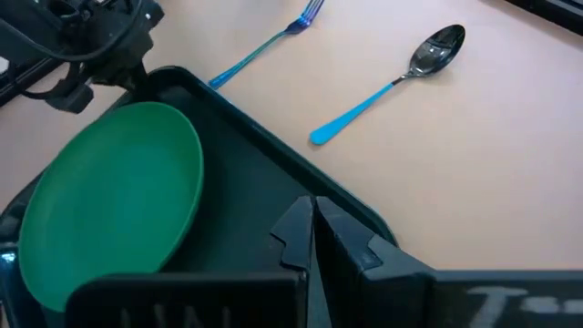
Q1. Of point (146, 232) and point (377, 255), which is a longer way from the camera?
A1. Point (146, 232), it's more distant.

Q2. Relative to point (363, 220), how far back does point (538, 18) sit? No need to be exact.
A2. Something like 44 mm.

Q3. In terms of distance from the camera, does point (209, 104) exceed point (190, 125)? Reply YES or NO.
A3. YES

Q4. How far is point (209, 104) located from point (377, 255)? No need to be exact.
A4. I'd say 377 mm.

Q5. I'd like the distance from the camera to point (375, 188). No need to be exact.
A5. Depth: 300 mm.

